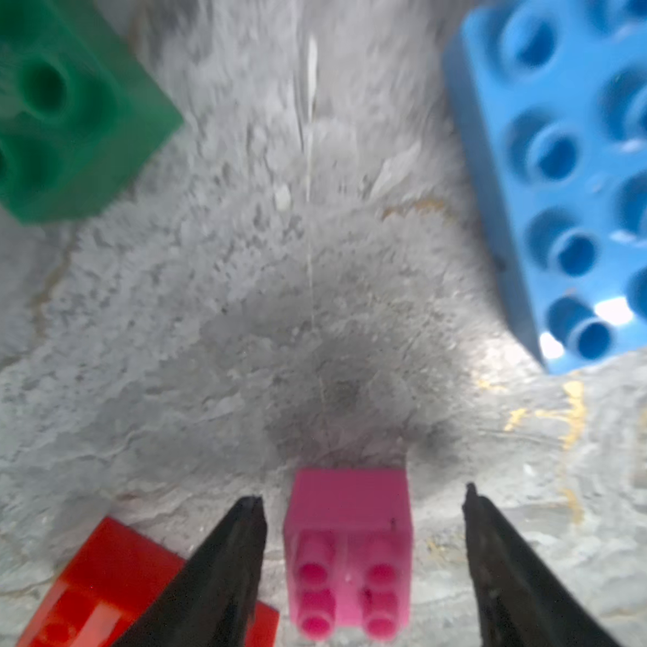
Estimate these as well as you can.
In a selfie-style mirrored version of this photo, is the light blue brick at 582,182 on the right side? no
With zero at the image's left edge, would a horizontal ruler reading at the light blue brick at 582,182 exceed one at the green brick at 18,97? yes
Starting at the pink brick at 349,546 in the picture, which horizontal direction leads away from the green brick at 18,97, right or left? right
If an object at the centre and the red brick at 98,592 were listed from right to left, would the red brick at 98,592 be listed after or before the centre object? after
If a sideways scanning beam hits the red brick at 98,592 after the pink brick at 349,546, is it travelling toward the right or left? left
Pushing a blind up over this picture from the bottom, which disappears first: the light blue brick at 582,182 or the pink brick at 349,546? the pink brick
